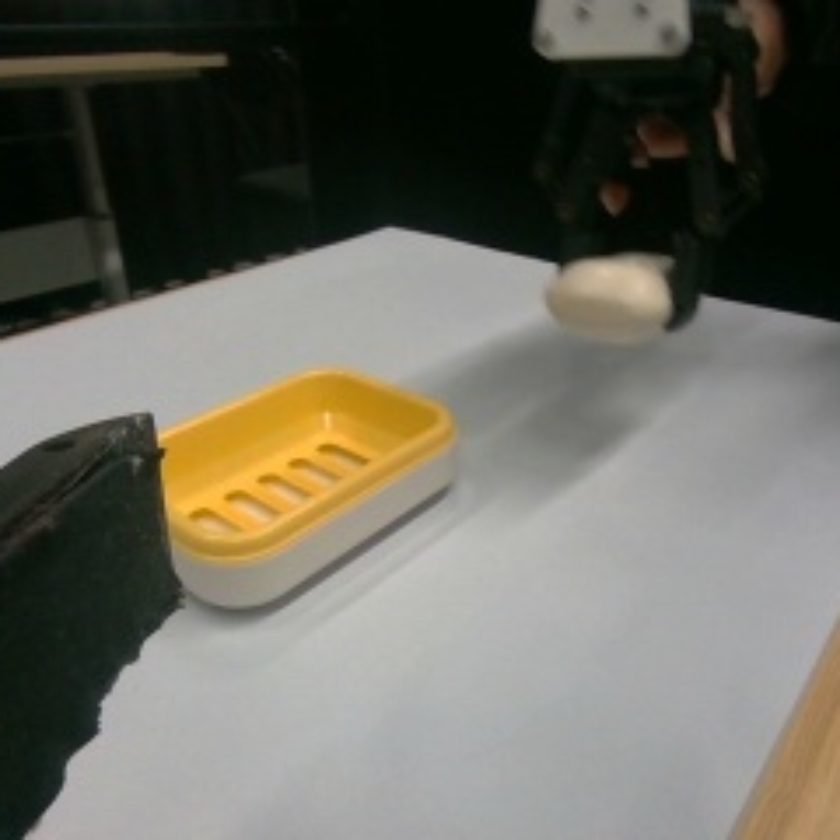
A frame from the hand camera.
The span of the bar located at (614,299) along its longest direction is 4.9 centimetres.
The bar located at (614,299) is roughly 3.4 centimetres across.
